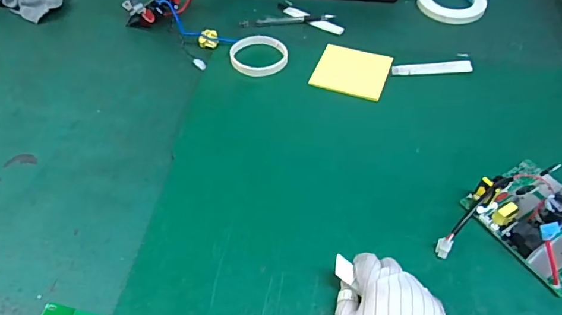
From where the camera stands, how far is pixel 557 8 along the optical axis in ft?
2.639

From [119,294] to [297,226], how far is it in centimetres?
20.4

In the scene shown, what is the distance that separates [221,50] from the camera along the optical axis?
2.371ft

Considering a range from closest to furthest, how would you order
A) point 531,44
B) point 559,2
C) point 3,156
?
point 3,156
point 531,44
point 559,2

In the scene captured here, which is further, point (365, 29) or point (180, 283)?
point (365, 29)

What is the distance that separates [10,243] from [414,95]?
0.567m

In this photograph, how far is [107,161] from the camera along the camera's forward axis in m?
0.582

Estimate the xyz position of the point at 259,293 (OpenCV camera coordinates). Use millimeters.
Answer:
(-22, 143, 462)

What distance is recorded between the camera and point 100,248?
1.644 ft

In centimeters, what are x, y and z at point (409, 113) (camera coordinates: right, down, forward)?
(18.7, -6.5, 64.0)

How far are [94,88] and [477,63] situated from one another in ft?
1.968

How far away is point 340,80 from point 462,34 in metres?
0.252

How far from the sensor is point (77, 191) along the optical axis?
0.552 meters

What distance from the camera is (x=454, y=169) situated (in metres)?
0.574

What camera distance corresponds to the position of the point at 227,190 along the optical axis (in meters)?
0.544

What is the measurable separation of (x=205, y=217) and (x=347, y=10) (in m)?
0.474

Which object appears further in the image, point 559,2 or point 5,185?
point 559,2

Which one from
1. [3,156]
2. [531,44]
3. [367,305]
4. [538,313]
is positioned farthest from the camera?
[531,44]

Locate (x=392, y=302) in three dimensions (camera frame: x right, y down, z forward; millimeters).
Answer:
(101, 131, 397)

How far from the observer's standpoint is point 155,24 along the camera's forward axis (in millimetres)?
780

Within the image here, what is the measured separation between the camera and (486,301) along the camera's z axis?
45.0cm

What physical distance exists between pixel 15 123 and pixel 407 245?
1.810 ft

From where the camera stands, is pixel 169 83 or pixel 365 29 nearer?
pixel 169 83
